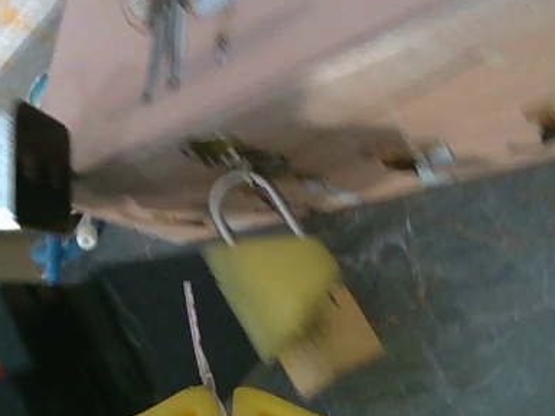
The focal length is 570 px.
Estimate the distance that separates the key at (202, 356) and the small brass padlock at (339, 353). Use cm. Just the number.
4.3

